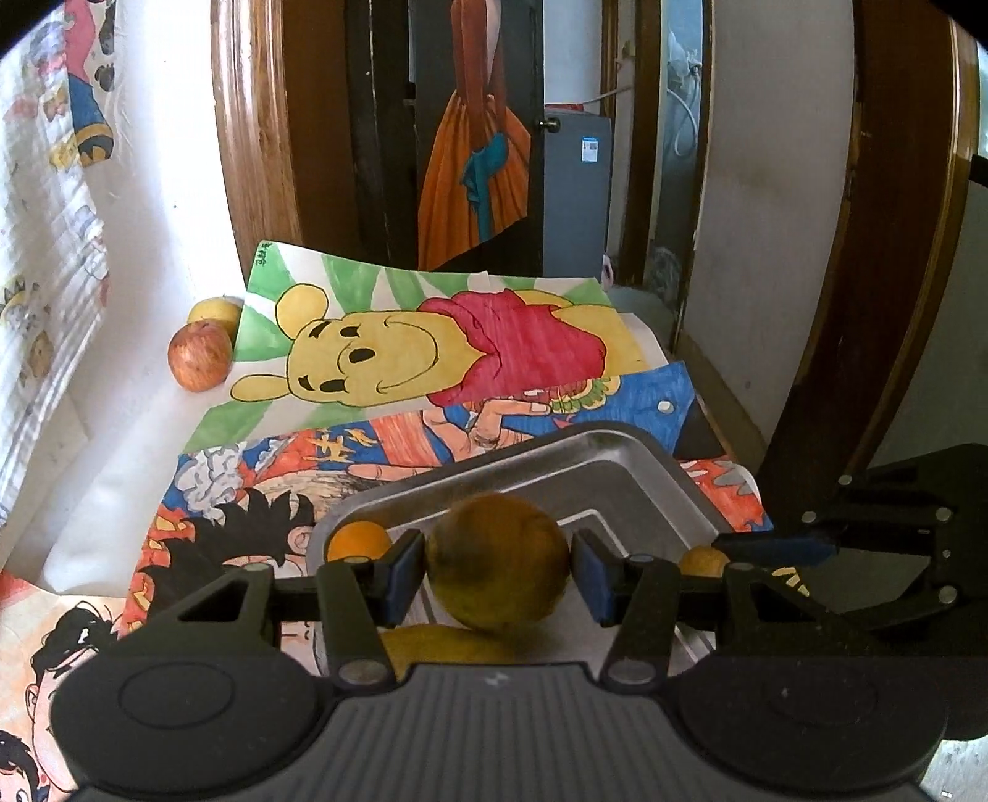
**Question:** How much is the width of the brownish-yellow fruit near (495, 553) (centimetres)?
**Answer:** It measures about 5 cm.

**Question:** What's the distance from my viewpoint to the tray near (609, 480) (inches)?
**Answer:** The depth is 10 in.

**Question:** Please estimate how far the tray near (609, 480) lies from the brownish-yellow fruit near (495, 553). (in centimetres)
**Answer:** About 13 cm apart.

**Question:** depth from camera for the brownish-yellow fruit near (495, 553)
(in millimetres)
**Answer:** It's 139 mm away.

